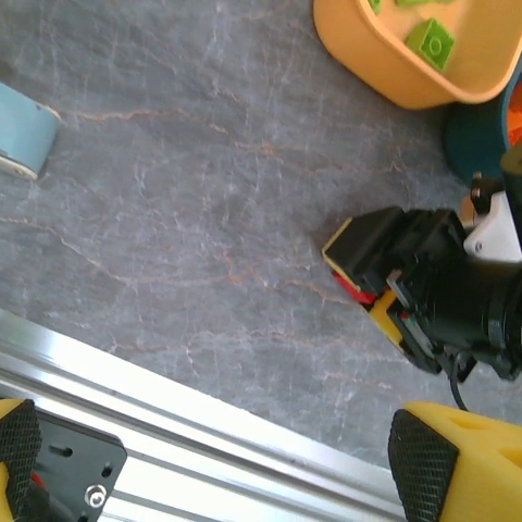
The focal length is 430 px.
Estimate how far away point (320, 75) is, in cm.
33.9
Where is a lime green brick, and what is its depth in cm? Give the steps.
Location: (430, 40)
Edge pixels: (415, 27), (448, 55)
Apparent span = √((448 - 415)² + (55 - 27)²) = 43 px
True span ≈ 3.6 cm
Depth = focal length × true span / apparent span = 430 × 3.6 / 43 = 36.0 cm
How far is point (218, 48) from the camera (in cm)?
30.8
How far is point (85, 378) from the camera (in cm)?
28.7
